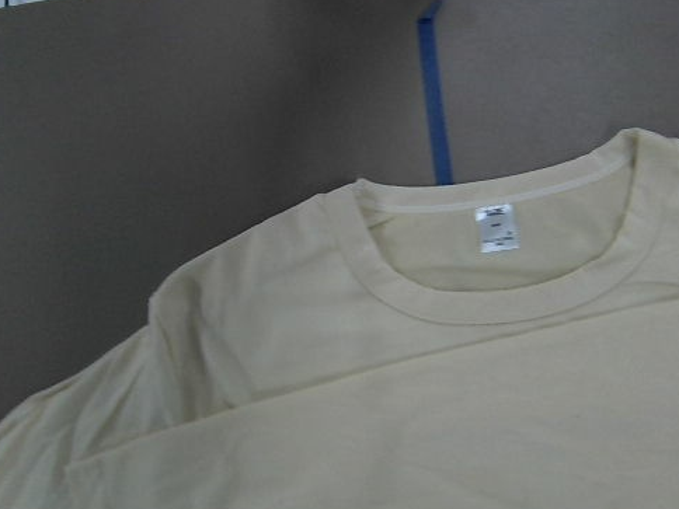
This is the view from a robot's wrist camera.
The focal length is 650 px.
**What distance separates the point at (250, 75) from the camera (inches)?**
15.7 in

**Distance between the point at (672, 293) and the point at (418, 286) please
In inches, please.**
5.3 in

**the point at (159, 400) further than 30 in from cam
(Y/N)**
N

